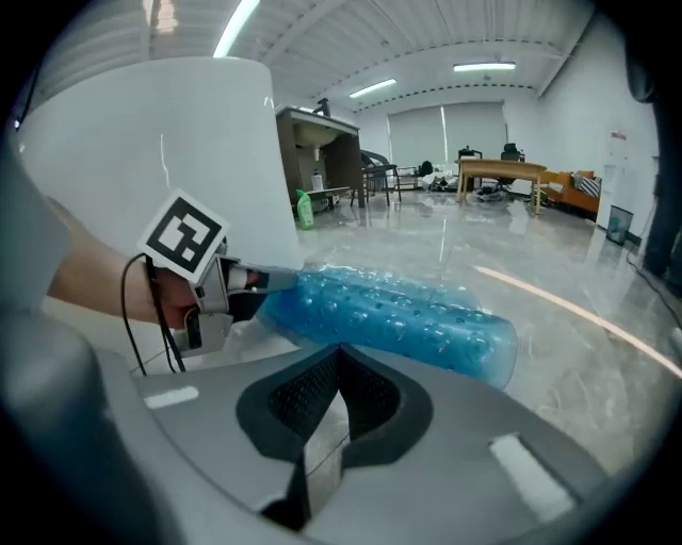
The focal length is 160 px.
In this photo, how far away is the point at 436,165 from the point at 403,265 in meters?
5.140

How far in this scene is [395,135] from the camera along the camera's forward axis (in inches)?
159.15

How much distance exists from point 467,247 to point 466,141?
4979mm

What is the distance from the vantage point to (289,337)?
23.7cm

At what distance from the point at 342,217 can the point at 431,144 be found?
4717 mm

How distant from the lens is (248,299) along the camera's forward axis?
0.198m

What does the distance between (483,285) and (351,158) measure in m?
1.504

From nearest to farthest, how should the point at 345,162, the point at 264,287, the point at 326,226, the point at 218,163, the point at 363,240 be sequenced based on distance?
1. the point at 264,287
2. the point at 218,163
3. the point at 363,240
4. the point at 326,226
5. the point at 345,162

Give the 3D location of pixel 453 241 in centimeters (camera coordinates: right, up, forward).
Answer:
(40.5, 9.0, 51.4)

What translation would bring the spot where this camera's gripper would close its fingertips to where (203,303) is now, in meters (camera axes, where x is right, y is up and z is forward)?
(-0.129, 0.015, 0.023)

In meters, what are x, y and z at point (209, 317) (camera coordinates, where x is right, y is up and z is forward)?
(-0.141, -0.055, 0.141)

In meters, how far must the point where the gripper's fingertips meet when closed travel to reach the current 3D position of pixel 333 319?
0.092

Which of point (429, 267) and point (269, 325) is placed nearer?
point (269, 325)

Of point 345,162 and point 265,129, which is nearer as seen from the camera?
point 265,129

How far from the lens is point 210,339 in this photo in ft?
0.467

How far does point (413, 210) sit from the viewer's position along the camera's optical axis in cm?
111.3

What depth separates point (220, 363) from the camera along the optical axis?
0.642 ft

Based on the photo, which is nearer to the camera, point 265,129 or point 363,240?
point 265,129

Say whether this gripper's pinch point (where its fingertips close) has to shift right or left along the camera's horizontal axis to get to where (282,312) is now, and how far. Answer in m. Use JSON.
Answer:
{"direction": "left", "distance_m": 0.087}

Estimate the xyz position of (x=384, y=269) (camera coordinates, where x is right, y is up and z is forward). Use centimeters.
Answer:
(10.8, -1.0, 40.0)

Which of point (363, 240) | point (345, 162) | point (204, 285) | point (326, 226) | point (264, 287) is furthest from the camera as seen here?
point (345, 162)

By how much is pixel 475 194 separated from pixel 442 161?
113.90 inches

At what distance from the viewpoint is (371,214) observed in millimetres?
1122

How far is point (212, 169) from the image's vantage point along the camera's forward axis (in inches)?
9.28

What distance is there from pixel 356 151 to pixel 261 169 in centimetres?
130.8

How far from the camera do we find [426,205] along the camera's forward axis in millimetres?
1249

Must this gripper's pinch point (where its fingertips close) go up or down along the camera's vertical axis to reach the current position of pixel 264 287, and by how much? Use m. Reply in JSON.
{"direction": "up", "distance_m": 0.025}
